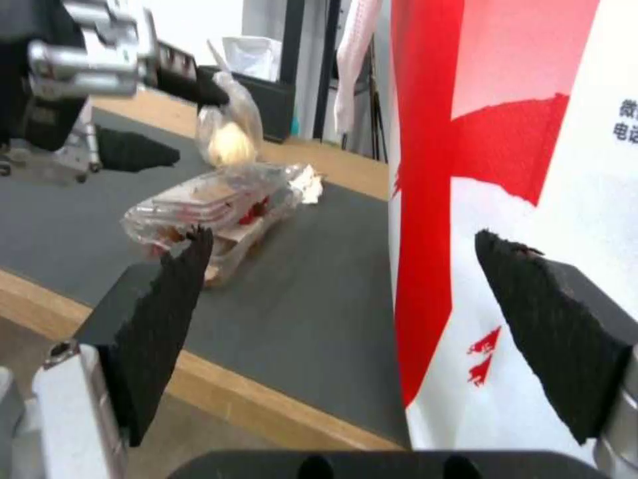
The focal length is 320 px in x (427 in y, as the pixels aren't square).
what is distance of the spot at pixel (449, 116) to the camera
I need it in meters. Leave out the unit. 0.156
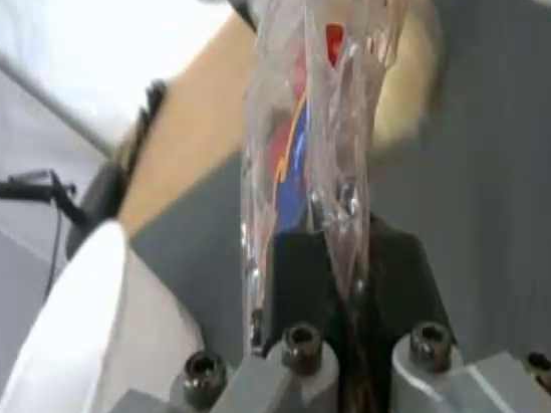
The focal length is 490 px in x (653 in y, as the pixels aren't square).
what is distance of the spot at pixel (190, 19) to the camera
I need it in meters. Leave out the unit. 0.775
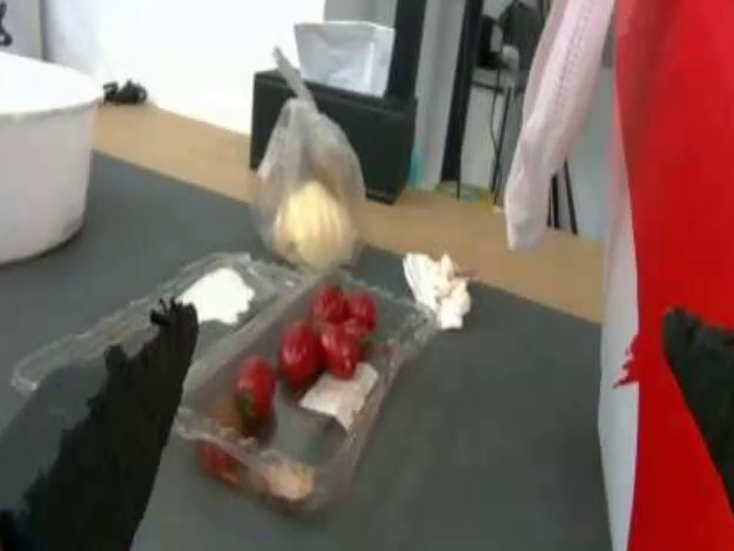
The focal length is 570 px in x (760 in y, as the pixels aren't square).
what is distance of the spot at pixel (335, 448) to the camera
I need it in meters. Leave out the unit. 0.330
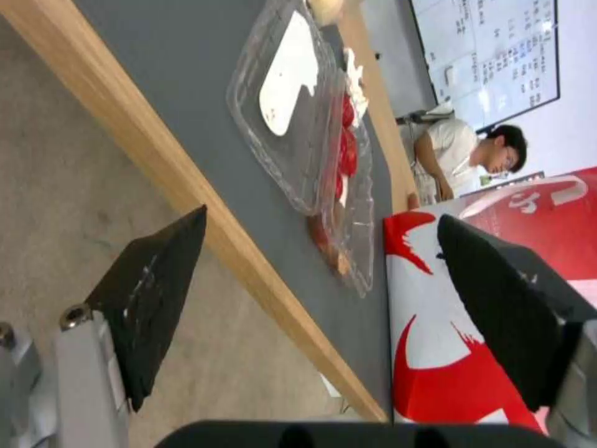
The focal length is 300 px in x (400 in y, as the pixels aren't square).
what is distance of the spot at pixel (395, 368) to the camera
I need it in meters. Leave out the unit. 0.391
